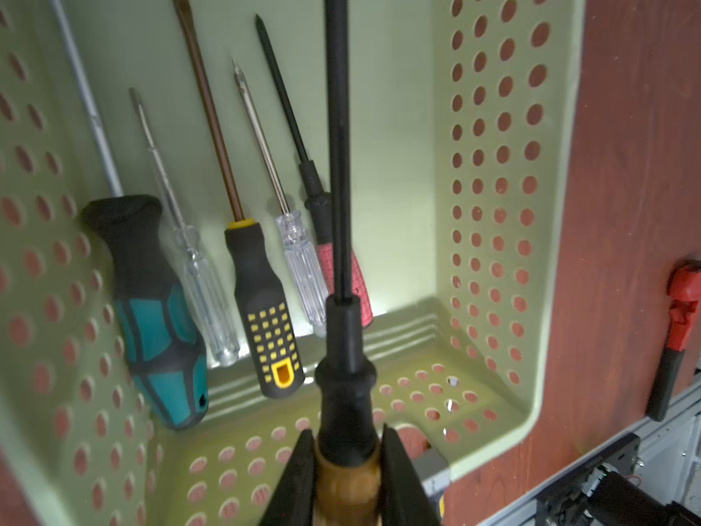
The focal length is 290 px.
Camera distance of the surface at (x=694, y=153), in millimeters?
Close to 326 mm.
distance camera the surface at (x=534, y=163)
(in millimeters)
Close to 138 mm.
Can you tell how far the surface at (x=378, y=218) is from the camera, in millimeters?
It's roughly 192 mm from the lens.
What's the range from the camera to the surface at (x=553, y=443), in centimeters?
Maybe 34.8 cm.
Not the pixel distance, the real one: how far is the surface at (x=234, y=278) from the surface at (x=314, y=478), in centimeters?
Roughly 11.3 cm in a straight line.
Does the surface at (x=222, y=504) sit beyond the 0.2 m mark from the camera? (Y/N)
N.
